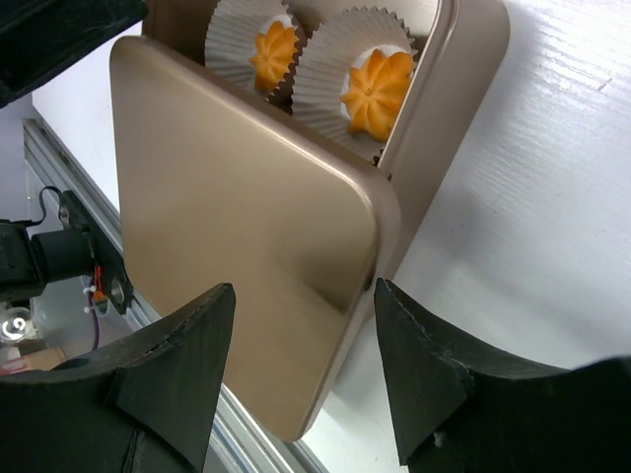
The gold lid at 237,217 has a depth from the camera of 17.9 cm.
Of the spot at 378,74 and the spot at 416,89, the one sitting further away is the spot at 378,74.
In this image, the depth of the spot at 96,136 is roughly 46.2 cm.
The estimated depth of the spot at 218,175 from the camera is 17.9 cm.
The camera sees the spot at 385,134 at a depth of 19.0 cm.
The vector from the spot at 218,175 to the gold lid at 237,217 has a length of 2.1 cm.
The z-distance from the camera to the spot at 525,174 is 15.9 cm.
